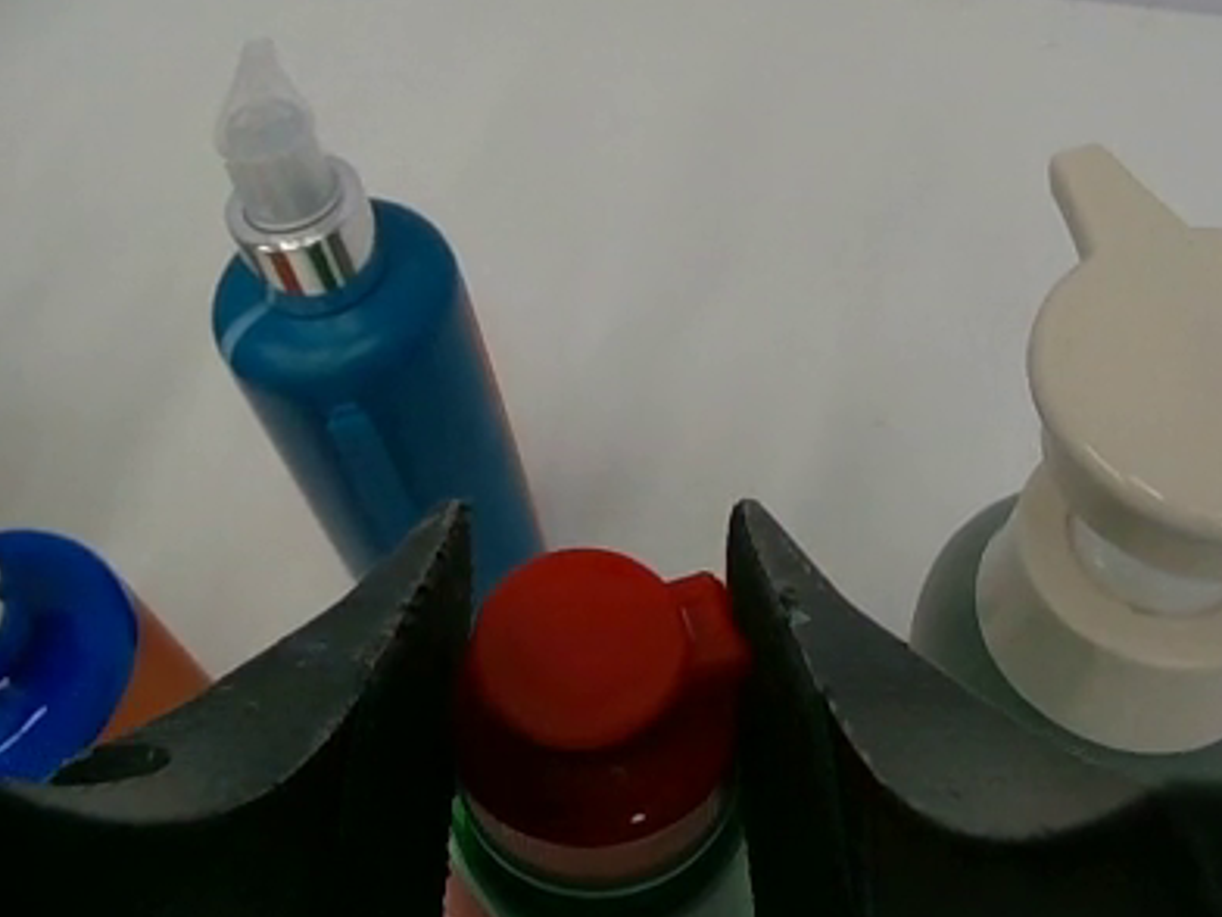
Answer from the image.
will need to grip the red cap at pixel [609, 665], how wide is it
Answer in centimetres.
~2.7 centimetres.
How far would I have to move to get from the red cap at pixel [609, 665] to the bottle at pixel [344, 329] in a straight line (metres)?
~0.159 metres.
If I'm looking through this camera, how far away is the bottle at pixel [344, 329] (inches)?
~10.1 inches.
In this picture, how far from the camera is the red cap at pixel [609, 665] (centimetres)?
~11.4 centimetres.
